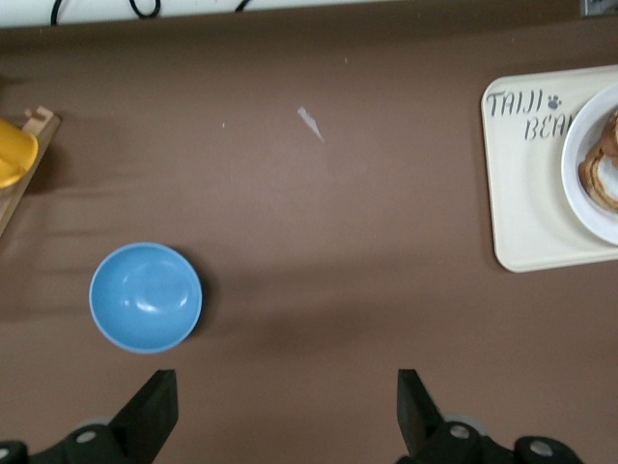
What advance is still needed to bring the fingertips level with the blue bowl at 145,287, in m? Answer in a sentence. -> To be level with the blue bowl at 145,287, the gripper must still advance 0.318 meters.
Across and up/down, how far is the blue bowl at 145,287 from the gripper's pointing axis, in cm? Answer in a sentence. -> Aligning the claw with the blue bowl at 145,287 in the gripper's own frame takes 20.7 centimeters left and 3.3 centimeters down.
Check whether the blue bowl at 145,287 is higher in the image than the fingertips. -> Yes.
